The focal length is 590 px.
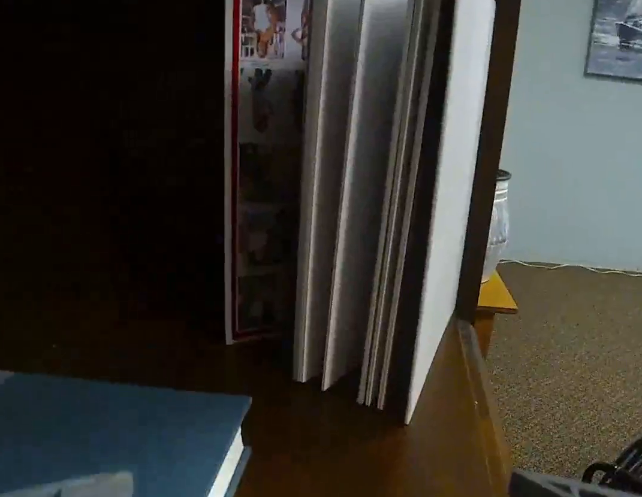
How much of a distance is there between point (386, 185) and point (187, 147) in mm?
257

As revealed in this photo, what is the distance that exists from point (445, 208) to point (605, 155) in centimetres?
308.7

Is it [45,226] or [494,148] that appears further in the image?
[494,148]

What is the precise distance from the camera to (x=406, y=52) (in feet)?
0.939

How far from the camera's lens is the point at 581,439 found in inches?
63.63

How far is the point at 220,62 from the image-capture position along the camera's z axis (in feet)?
1.602

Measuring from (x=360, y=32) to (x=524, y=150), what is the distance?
300.4cm

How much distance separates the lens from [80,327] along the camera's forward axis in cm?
40.8

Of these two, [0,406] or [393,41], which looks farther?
[393,41]

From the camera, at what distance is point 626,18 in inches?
111.15

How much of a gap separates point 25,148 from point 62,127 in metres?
0.044

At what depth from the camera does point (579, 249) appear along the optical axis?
3.171 meters

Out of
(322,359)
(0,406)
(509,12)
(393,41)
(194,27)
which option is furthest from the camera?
(194,27)

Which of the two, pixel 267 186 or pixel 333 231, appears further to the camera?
pixel 267 186

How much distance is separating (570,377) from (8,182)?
202.4cm

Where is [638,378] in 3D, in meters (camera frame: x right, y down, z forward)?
(1.143, 0.452, 1.985)

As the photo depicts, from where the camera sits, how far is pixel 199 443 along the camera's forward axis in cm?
24.2

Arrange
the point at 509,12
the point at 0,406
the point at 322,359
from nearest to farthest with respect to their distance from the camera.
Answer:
the point at 0,406 → the point at 322,359 → the point at 509,12

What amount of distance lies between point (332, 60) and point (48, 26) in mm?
192

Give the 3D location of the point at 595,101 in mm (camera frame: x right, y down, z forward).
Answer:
(1403, -767, 2959)

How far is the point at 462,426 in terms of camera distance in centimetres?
32.0

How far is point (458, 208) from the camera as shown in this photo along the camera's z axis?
37.3cm

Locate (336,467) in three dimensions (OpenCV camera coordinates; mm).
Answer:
(8, 108, 278)
